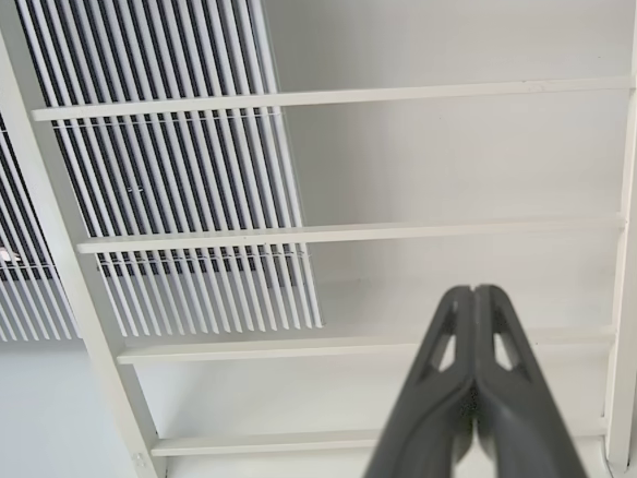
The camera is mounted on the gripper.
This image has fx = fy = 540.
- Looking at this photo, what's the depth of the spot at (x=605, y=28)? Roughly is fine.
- approximately 83 centimetres
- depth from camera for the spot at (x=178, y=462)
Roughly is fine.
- approximately 115 centimetres
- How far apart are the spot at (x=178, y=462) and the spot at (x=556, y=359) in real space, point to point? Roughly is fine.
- approximately 78 centimetres
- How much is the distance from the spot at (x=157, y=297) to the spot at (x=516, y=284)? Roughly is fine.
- approximately 69 centimetres
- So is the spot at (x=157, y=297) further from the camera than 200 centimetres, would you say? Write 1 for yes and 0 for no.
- 0
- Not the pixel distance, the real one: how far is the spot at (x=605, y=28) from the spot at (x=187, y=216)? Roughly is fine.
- approximately 80 centimetres
